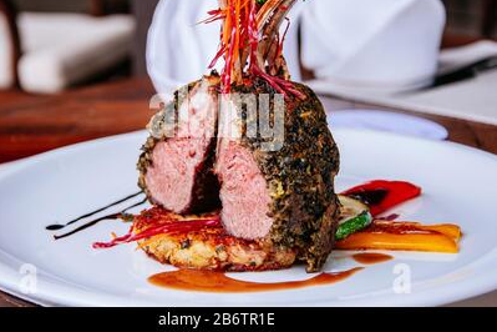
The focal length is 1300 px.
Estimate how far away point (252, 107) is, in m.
0.58
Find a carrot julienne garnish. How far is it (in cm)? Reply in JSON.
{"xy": [248, 18], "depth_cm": 58.9}
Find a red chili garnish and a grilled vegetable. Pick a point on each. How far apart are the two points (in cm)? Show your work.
Red chili garnish: pixel (161, 230), depth: about 58.7 cm
Grilled vegetable: pixel (404, 237), depth: about 58.5 cm
Gap across the image: about 10.9 cm
Depth gap = 58.7 - 58.5 = 0.2 cm
Straight-line distance = sqrt(gap across the image^2 + depth gap^2) = sqrt(10.9^2 + 0.2^2) = 10.9 cm
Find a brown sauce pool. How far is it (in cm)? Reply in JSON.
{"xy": [238, 285], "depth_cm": 55.0}
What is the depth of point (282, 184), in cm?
56.6
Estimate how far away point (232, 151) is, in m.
0.58
